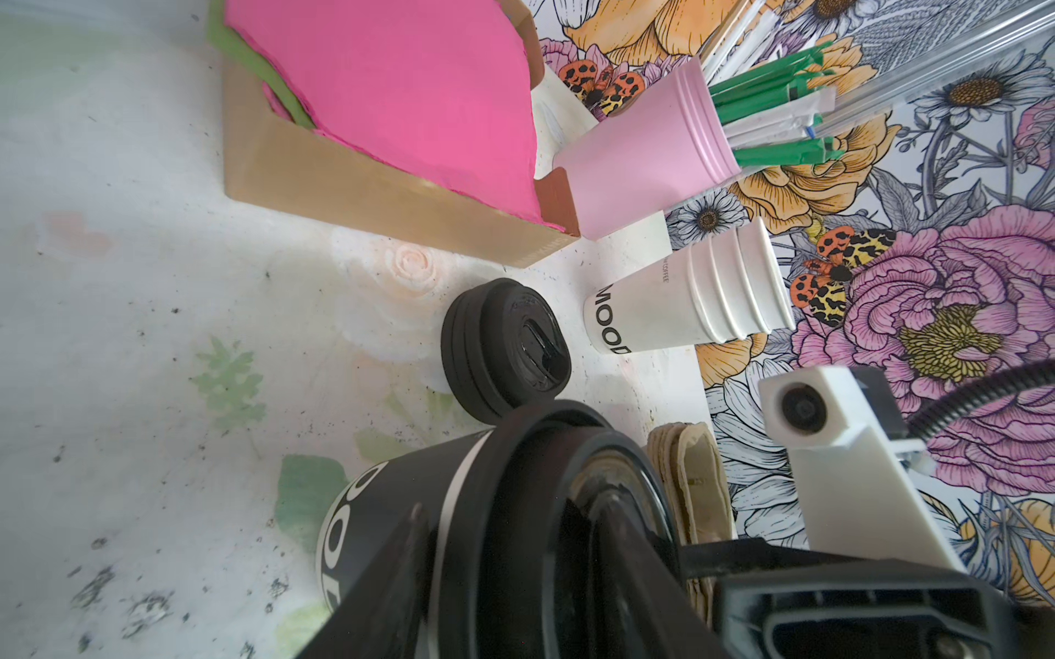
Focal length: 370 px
Which is nearest the camera out of the cup at (x=712, y=294) and the cardboard box at (x=294, y=172)?
=> The cardboard box, by the look of it.
Across, is the cup at (x=712, y=294) bigger than 0.2m?
=> no
How far is the cardboard box at (x=294, y=172) from the cup at (x=712, y=294)?
=> Roughly 0.280m in a straight line.
